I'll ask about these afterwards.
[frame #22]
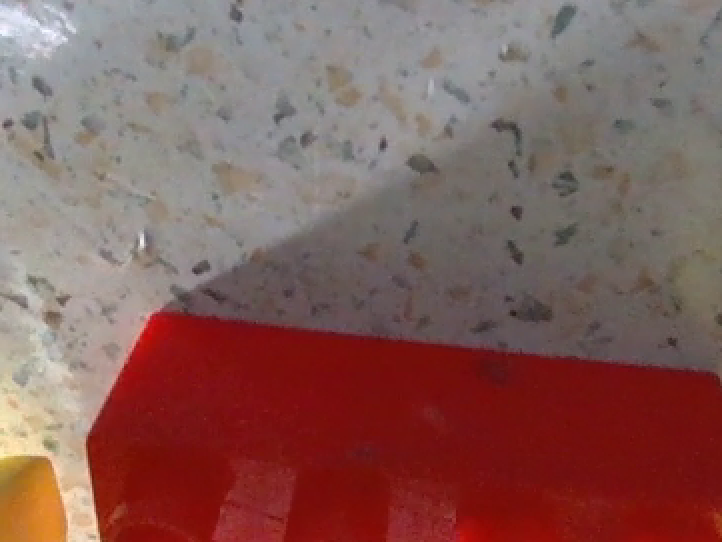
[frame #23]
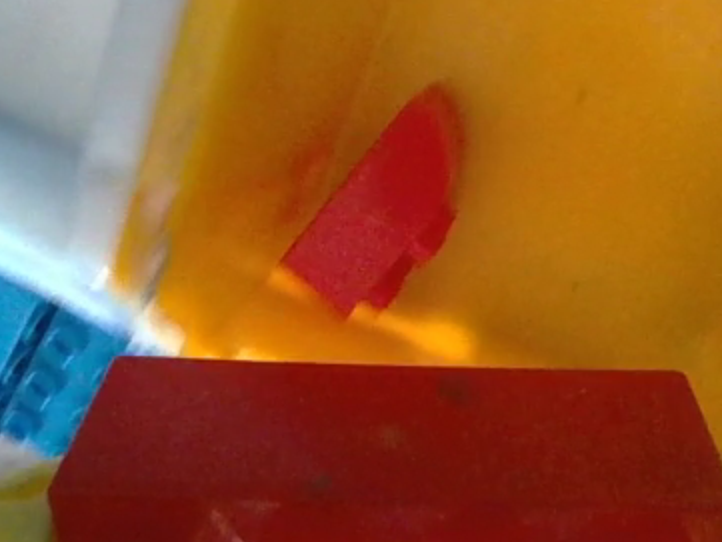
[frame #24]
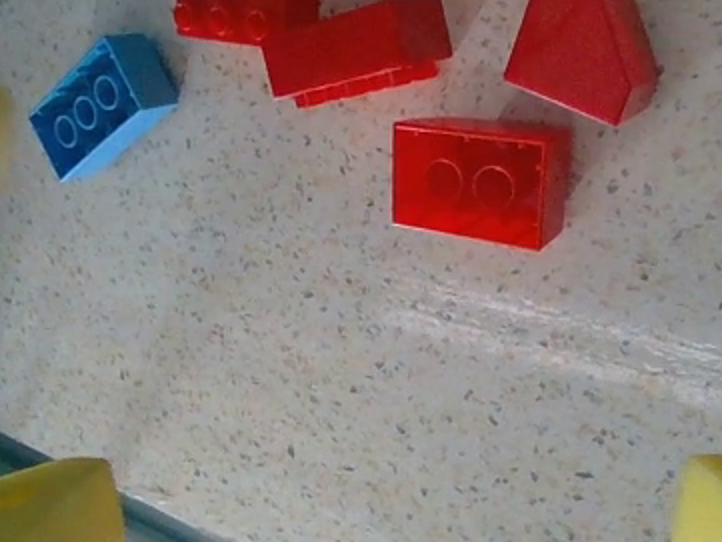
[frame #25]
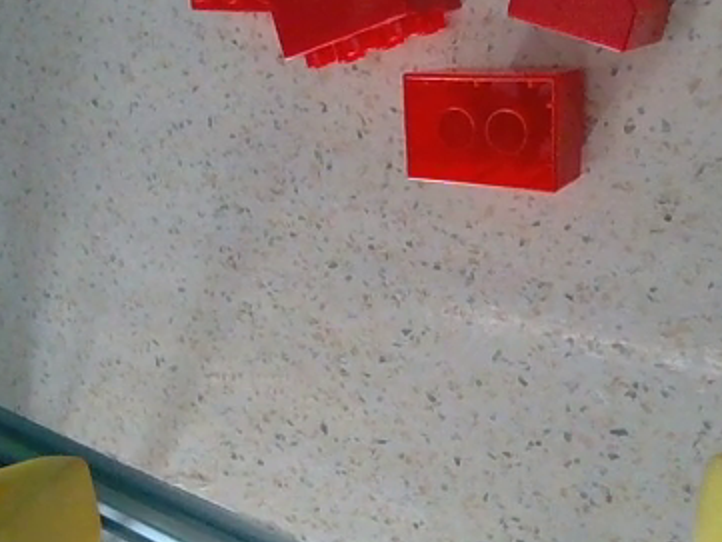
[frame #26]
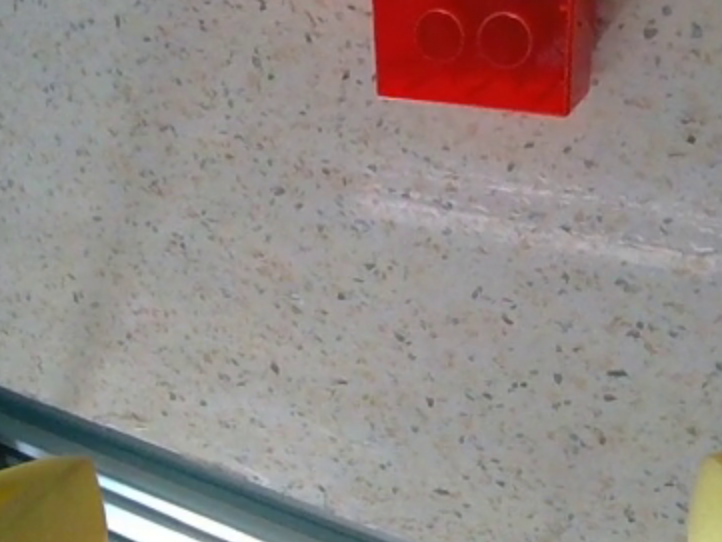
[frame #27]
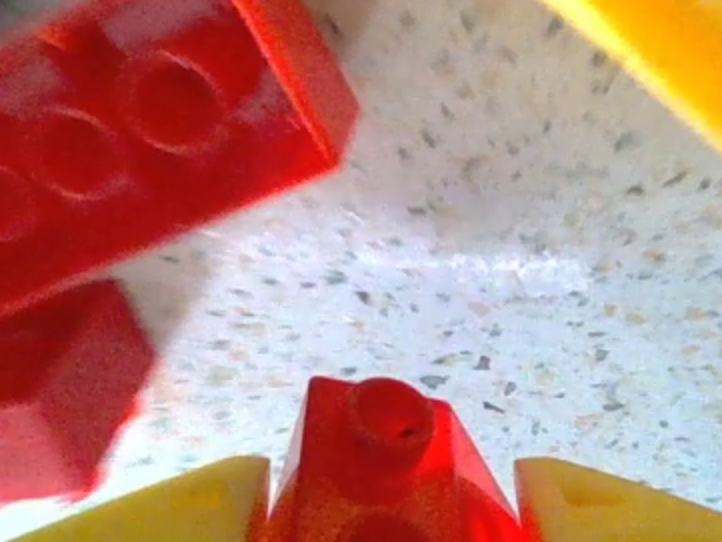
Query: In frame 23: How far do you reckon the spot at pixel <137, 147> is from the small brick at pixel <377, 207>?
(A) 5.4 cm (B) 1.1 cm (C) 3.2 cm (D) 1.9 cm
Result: A
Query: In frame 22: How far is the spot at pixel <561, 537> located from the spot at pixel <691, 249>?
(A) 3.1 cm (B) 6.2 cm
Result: A
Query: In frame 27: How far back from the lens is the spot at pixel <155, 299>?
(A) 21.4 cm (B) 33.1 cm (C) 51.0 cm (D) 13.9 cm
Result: D
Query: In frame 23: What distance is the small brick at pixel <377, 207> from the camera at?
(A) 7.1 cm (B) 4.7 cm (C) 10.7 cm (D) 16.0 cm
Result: D
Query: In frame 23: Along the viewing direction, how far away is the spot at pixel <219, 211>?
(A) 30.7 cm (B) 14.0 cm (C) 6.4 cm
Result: B
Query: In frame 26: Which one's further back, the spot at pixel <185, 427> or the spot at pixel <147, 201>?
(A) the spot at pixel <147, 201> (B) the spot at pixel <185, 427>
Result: B
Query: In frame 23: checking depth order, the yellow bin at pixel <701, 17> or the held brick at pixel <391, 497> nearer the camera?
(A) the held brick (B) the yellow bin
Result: A
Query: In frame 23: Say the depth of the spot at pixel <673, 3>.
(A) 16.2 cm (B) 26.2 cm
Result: A
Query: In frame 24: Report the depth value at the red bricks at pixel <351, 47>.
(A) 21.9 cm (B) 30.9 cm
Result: A
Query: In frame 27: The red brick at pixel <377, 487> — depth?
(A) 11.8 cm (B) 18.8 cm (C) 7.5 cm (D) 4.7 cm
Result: C
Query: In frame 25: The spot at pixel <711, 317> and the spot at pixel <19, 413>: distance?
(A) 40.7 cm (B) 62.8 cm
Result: A
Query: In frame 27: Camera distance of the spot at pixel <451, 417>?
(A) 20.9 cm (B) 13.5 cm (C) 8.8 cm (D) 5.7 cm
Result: C
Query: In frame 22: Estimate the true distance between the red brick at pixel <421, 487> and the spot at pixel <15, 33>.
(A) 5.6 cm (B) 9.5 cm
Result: A
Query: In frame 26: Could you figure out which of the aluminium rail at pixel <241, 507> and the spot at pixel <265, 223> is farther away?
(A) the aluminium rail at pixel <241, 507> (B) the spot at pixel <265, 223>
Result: A
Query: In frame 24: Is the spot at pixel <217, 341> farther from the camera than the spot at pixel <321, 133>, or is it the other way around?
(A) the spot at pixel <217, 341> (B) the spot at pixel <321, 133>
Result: A
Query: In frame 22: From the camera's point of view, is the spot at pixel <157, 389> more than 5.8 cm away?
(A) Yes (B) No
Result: A
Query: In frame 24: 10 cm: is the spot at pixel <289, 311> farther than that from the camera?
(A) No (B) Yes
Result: B
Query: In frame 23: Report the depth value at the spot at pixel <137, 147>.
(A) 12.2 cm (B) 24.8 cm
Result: A
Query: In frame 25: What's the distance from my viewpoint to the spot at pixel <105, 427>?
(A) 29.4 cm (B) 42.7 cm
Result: B
